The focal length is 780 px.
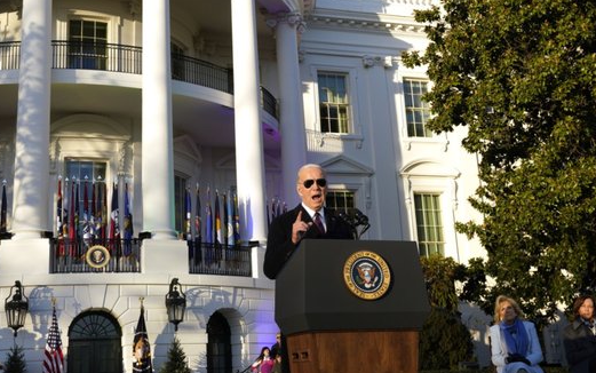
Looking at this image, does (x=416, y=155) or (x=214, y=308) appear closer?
(x=214, y=308)

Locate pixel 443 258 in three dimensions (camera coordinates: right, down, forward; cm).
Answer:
(418, 206, 2270)

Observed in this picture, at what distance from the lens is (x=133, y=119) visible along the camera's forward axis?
22318 mm

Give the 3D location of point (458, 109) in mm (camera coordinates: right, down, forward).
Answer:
(3554, -1717, 17424)

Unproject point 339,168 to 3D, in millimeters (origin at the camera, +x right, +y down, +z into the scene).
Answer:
(1348, -585, 25693)

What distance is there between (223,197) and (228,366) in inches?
224

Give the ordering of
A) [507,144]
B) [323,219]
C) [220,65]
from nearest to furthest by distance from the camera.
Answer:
[323,219] < [507,144] < [220,65]

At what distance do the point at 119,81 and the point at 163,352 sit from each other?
689cm

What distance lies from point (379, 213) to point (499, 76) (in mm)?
10187

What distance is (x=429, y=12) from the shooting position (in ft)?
62.0

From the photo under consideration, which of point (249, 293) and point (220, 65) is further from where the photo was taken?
point (220, 65)

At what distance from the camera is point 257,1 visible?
75.7ft

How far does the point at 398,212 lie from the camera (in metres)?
26.0

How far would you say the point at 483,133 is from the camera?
16774mm

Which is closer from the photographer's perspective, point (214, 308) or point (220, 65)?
point (214, 308)

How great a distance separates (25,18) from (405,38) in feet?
45.4

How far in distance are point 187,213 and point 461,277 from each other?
7712mm

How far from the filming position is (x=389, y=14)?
2741 centimetres

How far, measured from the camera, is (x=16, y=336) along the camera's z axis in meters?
16.6

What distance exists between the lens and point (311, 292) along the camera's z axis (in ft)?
13.0

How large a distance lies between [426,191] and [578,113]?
37.0 feet

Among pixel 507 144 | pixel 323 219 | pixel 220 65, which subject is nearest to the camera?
pixel 323 219

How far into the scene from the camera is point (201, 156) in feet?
79.4
